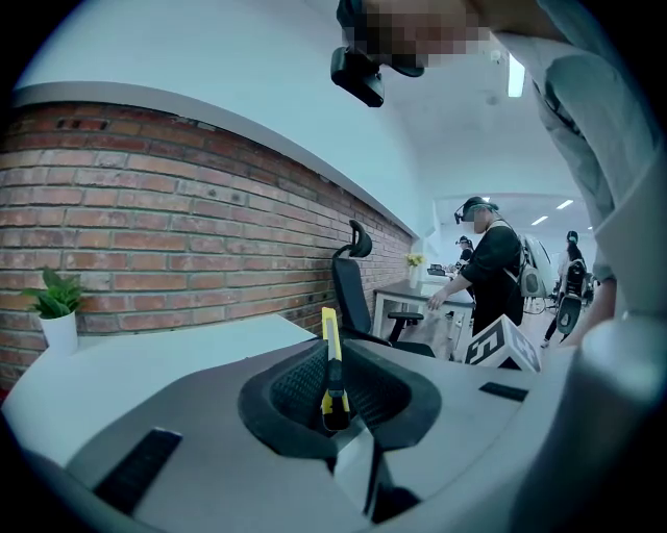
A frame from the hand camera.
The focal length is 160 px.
> Quick one: how much further out is the spot at pixel (x=290, y=175) than the spot at pixel (x=287, y=335)? Report lengths in metres. Just the number.
0.197
> Which is further off, the spot at pixel (x=213, y=233) or the spot at pixel (x=350, y=230)?
spot at pixel (x=350, y=230)
> Find the distance between the spot at pixel (x=425, y=213) and the camera. Report lengths in metres. Just the number.
2.309
> Estimate the camera's range to the spot at pixel (x=356, y=199). Report lengths in metres. Just the number.
1.121
> please estimate depth for the spot at pixel (x=434, y=134)
Report lengths in metres. Just the number.
2.015
> Can you estimate how far the spot at pixel (x=290, y=175) is from the spot at pixel (x=287, y=335)? Report lengths in metres. Just the number.
0.675
> How far is the spot at pixel (x=213, y=233) from the spot at pixel (x=434, y=134)? Report lengths in metres. Just the number.
3.361
